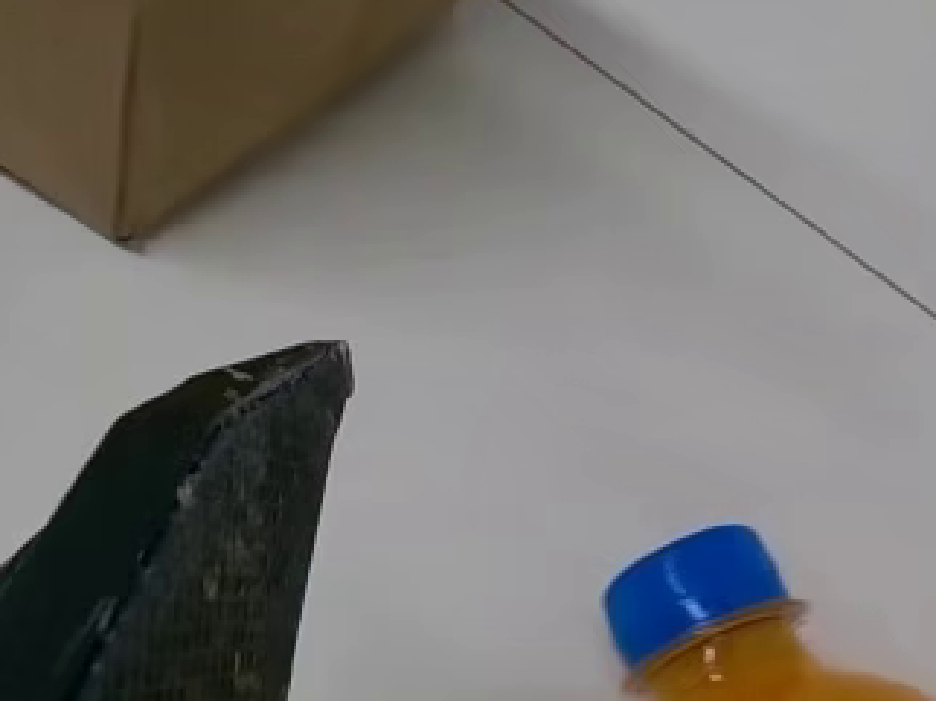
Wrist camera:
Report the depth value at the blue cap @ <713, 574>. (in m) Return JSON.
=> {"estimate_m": 0.172}
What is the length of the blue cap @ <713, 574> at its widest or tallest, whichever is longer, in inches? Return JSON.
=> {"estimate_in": 1.0}
